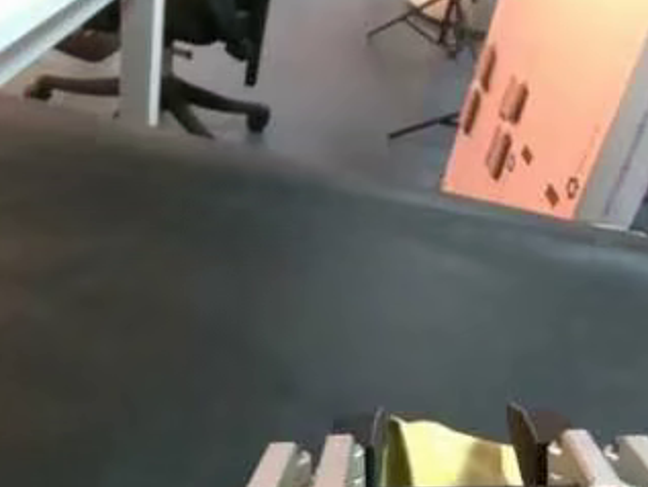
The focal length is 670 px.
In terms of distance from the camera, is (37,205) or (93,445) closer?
(93,445)

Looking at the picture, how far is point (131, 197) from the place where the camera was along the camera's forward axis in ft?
1.029

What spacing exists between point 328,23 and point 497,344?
119.13 inches

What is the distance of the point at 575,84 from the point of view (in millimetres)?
1097

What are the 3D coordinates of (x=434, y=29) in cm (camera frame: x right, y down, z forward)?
(56.2, -106.8, 335.4)

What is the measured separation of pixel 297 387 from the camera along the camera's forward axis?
0.240 meters

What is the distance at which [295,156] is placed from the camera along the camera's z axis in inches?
80.91

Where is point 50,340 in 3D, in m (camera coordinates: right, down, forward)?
(-0.091, 0.033, 0.240)

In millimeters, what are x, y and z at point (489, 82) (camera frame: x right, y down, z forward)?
(389, -374, 1538)

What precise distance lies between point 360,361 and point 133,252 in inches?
4.02

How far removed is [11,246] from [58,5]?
1.062 ft

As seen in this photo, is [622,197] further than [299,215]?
Yes

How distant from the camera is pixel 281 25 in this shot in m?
2.980

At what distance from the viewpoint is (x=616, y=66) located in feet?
3.178

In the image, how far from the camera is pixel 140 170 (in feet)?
1.087

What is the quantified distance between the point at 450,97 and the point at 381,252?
2.517 metres

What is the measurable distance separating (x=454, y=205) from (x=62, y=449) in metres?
0.225

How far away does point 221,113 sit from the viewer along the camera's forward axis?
2152 millimetres

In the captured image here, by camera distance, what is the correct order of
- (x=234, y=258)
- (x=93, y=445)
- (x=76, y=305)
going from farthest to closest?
(x=234, y=258) > (x=76, y=305) > (x=93, y=445)

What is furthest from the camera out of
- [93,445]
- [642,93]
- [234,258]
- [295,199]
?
[642,93]

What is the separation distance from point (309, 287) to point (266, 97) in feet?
7.010

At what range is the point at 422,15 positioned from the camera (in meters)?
3.468

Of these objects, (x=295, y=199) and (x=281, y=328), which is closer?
(x=281, y=328)
